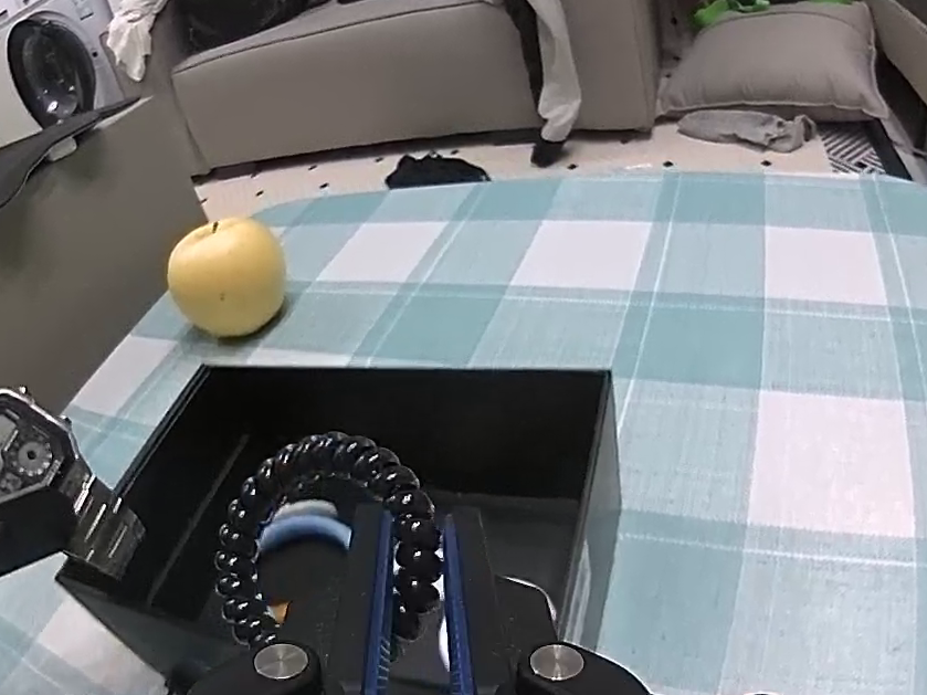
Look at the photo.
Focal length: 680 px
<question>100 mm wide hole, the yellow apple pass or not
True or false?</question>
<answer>True.</answer>
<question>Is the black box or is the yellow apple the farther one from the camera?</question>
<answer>The yellow apple.</answer>
